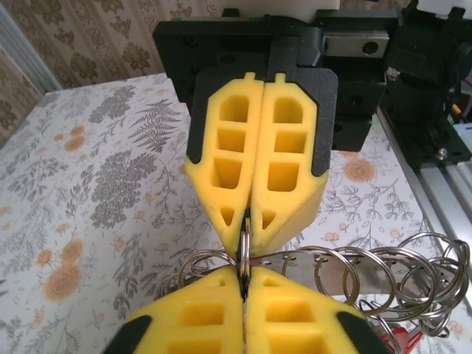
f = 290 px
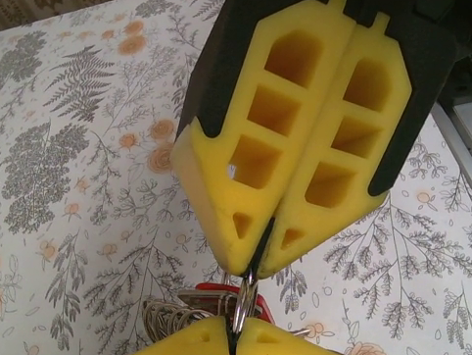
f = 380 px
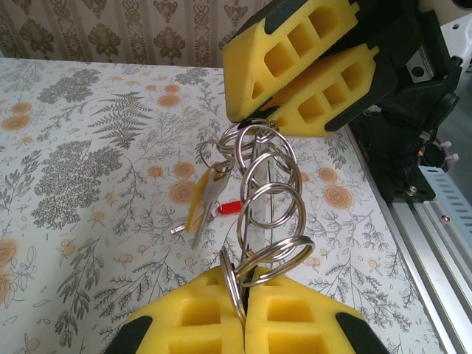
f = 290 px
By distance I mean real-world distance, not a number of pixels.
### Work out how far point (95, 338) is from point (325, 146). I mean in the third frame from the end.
325 mm

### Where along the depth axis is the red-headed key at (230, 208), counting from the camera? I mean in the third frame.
351 mm

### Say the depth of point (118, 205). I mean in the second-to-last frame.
364 mm

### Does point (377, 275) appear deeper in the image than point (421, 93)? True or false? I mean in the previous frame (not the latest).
True

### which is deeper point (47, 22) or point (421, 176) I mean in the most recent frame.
Point (47, 22)

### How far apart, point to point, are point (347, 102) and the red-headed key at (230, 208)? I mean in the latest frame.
243 mm

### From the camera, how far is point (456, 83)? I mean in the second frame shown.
359 mm

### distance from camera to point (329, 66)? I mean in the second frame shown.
83 mm

